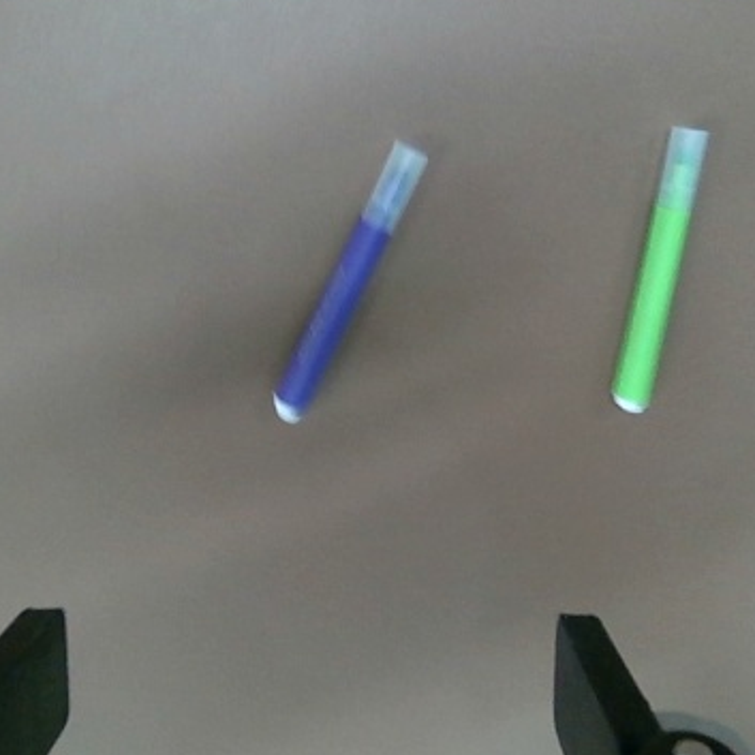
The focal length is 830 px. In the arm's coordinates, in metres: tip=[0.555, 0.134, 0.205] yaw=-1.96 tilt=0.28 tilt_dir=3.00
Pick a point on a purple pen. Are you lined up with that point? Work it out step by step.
Purple pen: pixel (351, 285)
Going straight down, the gripper lands at: (306, 291)
Error right in the image ≈ 0.019 m
Error up in the image ≈ 0.003 m
Image right, in the arm's axes = (cos(yaw), sin(yaw)) = (cos(-1.96), sin(-1.96)) = (-0.379, -0.925)
Image up, in the arm's axes = (-sin(yaw), cos(yaw)) = (0.925, -0.379)
Move = error right * image right + error up * image up = 0.019 * (-0.379, -0.925) + 0.003 * (0.925, -0.379) = (-0.004, -0.019) m
Goal = tip + move = (0.555, 0.134) + (-0.004, -0.019) = (0.551, 0.115) m
Distance to move = sqrt((-0.004)^2 + (-0.019)^2) = 0.019 m
Lined up (within 0.02 m)? 0.019 < 0.02, so yes
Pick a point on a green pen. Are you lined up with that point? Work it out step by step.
Green pen: pixel (659, 268)
Going straight down, the gripper lands at: (306, 291)
Error right in the image ≈ 0.155 m
Error up in the image ≈ 0.006 m
Image right, in the arm's axes = (cos(yaw), sin(yaw)) = (cos(-1.96), sin(-1.96)) = (-0.379, -0.925)
Image up, in the arm's axes = (-sin(yaw), cos(yaw)) = (0.925, -0.379)
Move = error right * image right + error up * image up = 0.155 * (-0.379, -0.925) + 0.006 * (0.925, -0.379) = (-0.053, -0.146) m
Goal = tip + move = (0.555, 0.134) + (-0.053, -0.146) = (0.502, -0.012) m
Distance to move = sqrt((-0.053)^2 + (-0.146)^2) = 0.155 m
Lined up (within 0.02 m)? 0.155 >= 0.02, so no
